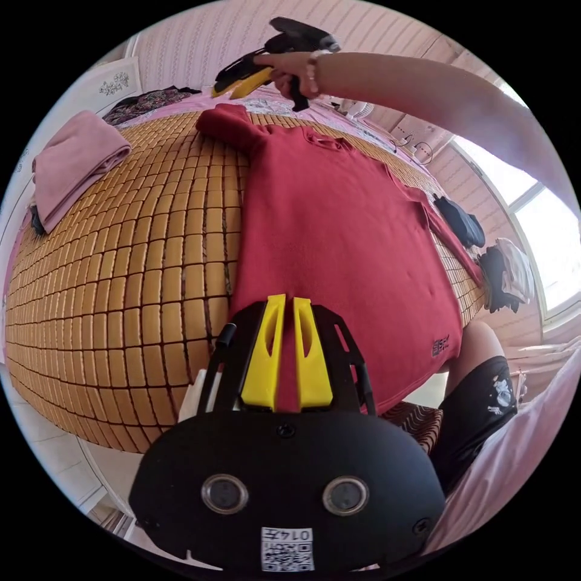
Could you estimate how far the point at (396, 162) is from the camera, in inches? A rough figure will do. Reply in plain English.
Its depth is about 22 inches.
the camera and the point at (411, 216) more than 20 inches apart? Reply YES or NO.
NO
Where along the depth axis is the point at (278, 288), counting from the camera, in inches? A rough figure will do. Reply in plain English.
7 inches.
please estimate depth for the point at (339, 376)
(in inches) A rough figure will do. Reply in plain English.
About 3 inches from the camera.
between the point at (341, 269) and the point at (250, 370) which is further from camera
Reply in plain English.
That would be the point at (341, 269).
